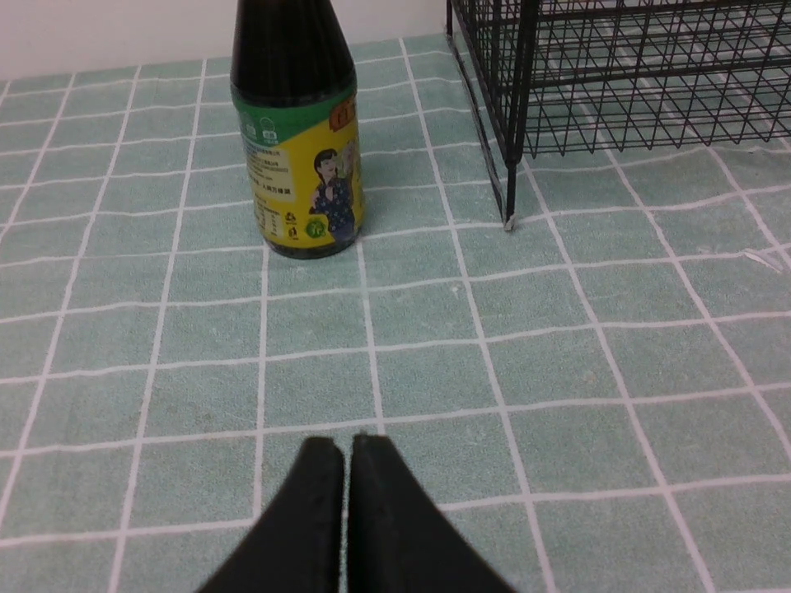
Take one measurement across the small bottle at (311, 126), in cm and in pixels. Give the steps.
True size: about 5.3 cm
Endpoints: (240, 131), (356, 124)
Apparent size = sqrt((356 - 240)^2 + (131 - 124)^2) = 116 px
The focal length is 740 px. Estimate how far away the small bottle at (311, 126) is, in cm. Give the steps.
Depth = focal length * true size / apparent size = 740 * 5.3 / 116 = 33.8 cm
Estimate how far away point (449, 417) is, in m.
0.294
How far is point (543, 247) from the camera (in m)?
0.366
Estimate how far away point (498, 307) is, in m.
0.338
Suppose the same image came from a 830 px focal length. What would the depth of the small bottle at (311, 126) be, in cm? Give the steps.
Depth = focal length * true size / apparent size = 830 * 5.3 / 116 = 37.9 cm
